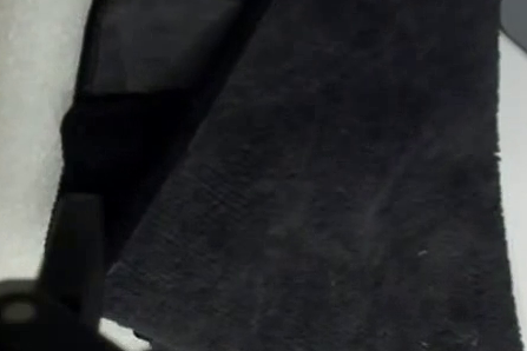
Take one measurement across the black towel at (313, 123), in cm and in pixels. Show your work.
Real size ~ 14.3 cm
Edges: (64, 141), (495, 110)
Size in pixels = sqrt((495 - 64)**2 + (141 - 110)**2) = 432 px
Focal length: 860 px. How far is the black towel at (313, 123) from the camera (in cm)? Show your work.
Distance from the camera = focal length * real size / size in pixels = 860 * 14.3 / 432 = 28.5 cm
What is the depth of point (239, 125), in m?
0.268
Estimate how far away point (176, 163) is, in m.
0.267
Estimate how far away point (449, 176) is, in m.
0.287
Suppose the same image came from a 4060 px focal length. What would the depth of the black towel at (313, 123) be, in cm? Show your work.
Distance from the camera = focal length * real size / size in pixels = 4060 * 14.3 / 432 = 134.4 cm
